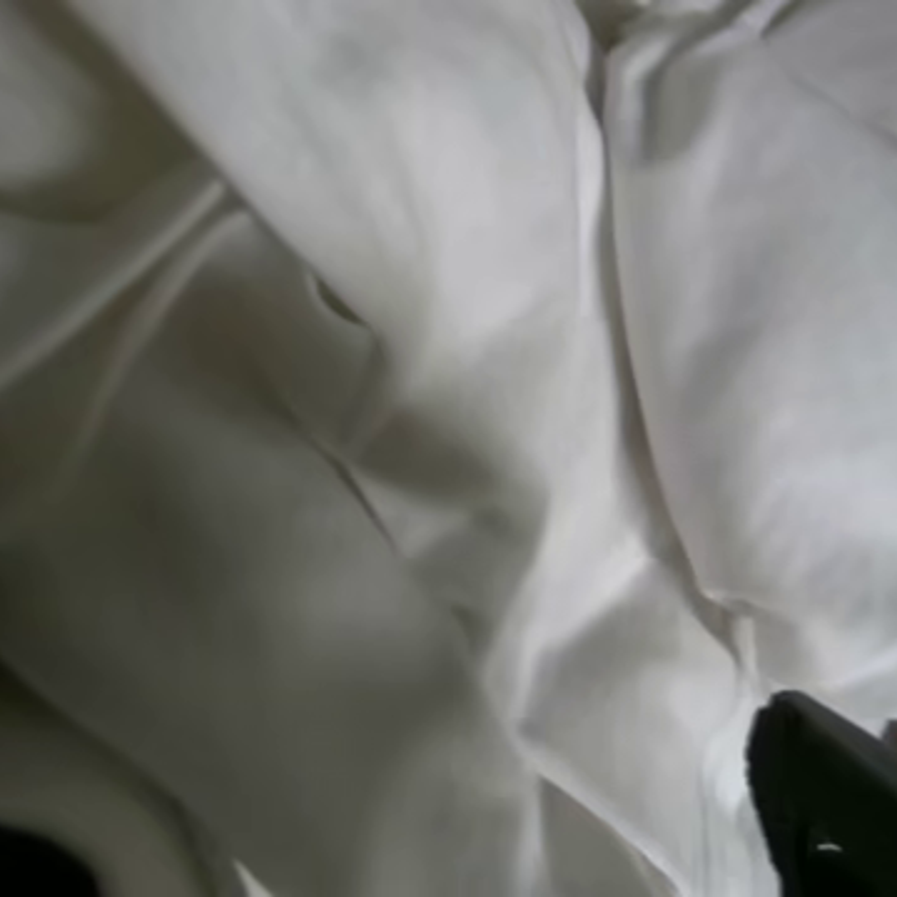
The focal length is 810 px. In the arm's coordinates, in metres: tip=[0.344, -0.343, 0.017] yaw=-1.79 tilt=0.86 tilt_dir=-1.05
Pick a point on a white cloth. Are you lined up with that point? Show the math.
White cloth: at (255, 459)
Where the gripper would land, going straight down: (411, 725)
Error right in the picture: about -0.021 m
Error up in the picture: about 0.032 m
Picture right, in the arm's axes = (cos(yaw), sin(yaw)) = (cos(-1.79), sin(-1.79)) = (-0.217, -0.976)
Picture up, in the arm's axes = (-sin(yaw), cos(yaw)) = (0.976, -0.217)
Move = error right * picture right + error up * picture up = -0.021 * (-0.217, -0.976) + 0.032 * (0.976, -0.217) = (0.036, 0.014) m
Target = tip + move = (0.344, -0.343) + (0.036, 0.014) = (0.380, -0.329) m
Distance to move = sqrt(0.036^2 + 0.014^2) = 0.039 m
Lined up (within 0.02 m)? 0.039 >= 0.02, so no
